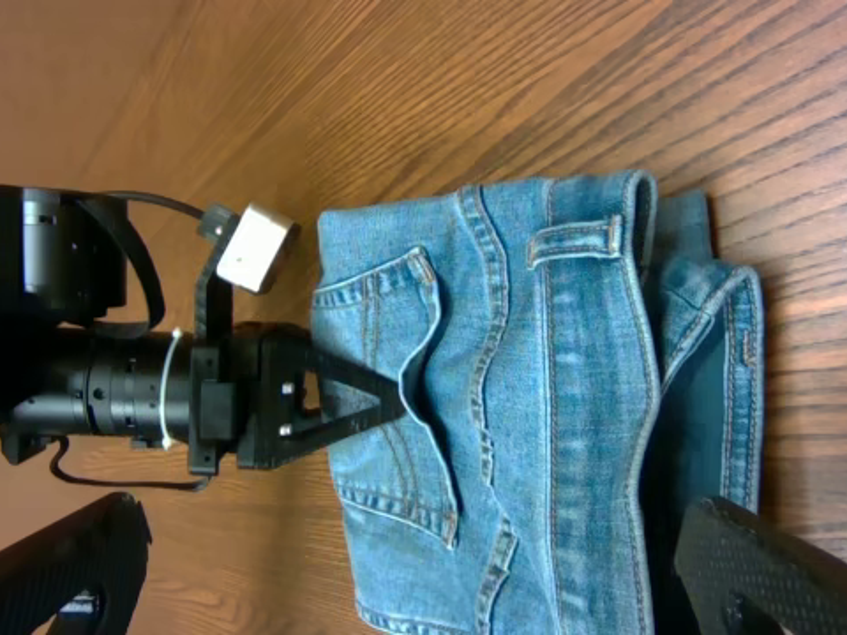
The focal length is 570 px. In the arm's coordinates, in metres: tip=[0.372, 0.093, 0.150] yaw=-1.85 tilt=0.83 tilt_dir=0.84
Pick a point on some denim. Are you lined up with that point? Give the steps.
Denim: pixel (537, 297)
Where the gripper would land if lowered straight down: (702, 390)
Error right in the image: about -0.052 m
Error up in the image: about 0.030 m
Image right, in the arm's axes = (cos(yaw), sin(yaw)) = (cos(-1.85), sin(-1.85)) = (-0.276, -0.961)
Image up, in the arm's axes = (-sin(yaw), cos(yaw)) = (0.961, -0.276)
Move = error right * image right + error up * image up = -0.052 * (-0.276, -0.961) + 0.030 * (0.961, -0.276) = (0.043, 0.042) m
Goal = tip + move = (0.372, 0.093) + (0.043, 0.042) = (0.415, 0.135) m
Distance to move = sqrt(0.043^2 + 0.042^2) = 0.060 m
Lined up (within 0.02 m)? 0.060 >= 0.02, so no
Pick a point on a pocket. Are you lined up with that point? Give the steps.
Pocket: pixel (376, 311)
Where the gripper would land if lowered straight down: (702, 390)
Error right in the image: about -0.144 m
Error up in the image: about 0.018 m
Image right, in the arm's axes = (cos(yaw), sin(yaw)) = (cos(-1.85), sin(-1.85)) = (-0.276, -0.961)
Image up, in the arm's axes = (-sin(yaw), cos(yaw)) = (0.961, -0.276)
Move = error right * image right + error up * image up = -0.144 * (-0.276, -0.961) + 0.018 * (0.961, -0.276) = (0.057, 0.133) m
Goal = tip + move = (0.372, 0.093) + (0.057, 0.133) = (0.429, 0.226) m
Distance to move = sqrt(0.057^2 + 0.133^2) = 0.145 m
Lined up (within 0.02 m)? 0.145 >= 0.02, so no
